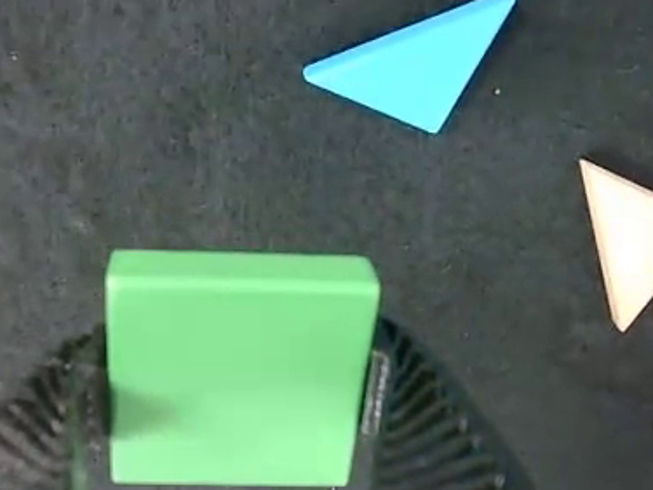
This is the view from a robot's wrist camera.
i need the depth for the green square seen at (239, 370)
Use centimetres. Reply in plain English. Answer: I'd say 11.9 cm.
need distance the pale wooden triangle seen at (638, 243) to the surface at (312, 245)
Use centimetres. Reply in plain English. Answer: About 8.2 cm, straight-line.
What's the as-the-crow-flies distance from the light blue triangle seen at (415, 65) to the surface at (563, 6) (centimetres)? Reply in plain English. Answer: Straight line: 3.6 cm.
